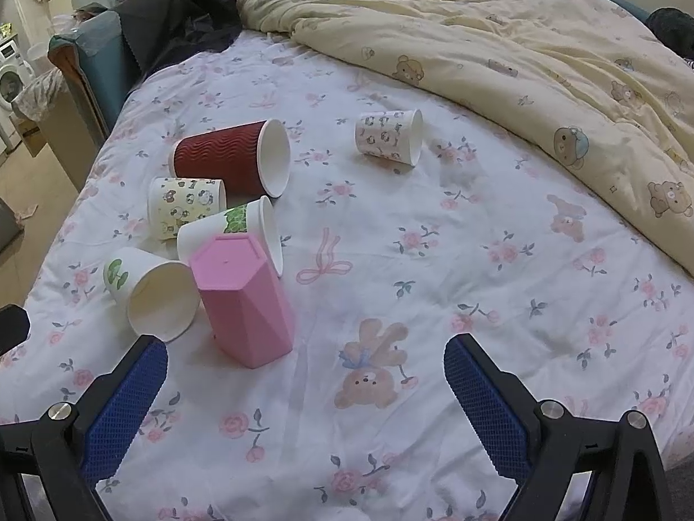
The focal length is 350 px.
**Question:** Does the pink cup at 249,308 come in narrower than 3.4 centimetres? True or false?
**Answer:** False.

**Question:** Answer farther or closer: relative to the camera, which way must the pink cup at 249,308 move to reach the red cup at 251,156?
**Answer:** Farther.

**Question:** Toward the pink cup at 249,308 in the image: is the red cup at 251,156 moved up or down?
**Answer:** Down.

